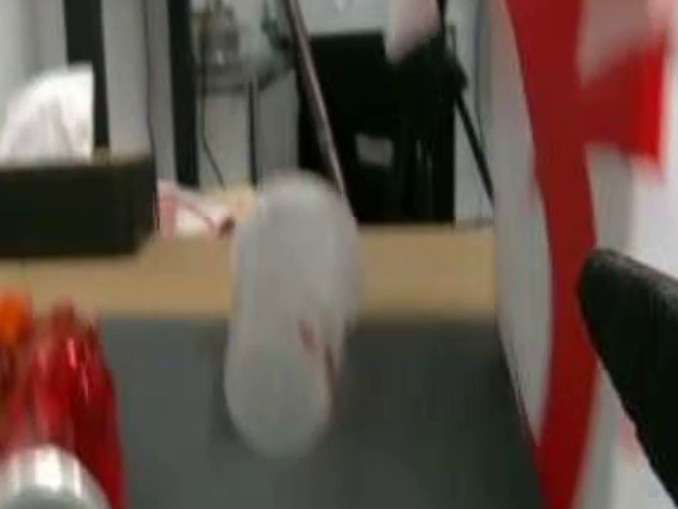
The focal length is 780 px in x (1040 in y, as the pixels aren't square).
In this image, the depth of the point at <236, 153> is roughly 1855 mm.
From the camera's viewpoint, the farther of the point at <152, 356> and the point at <43, 259> is the point at <43, 259>.
Of the pair the point at <418, 412> and the point at <575, 489>, the one farther out is the point at <418, 412>.
Of the point at <169, 359> and the point at <7, 375>, the more distant from the viewpoint is the point at <169, 359>.
The estimated distance from the point at <236, 153> to the point at <43, 259> is 1138 mm.
Measured in 3D, the distance from the point at <169, 359> to the point at <575, 489> is 311 mm.
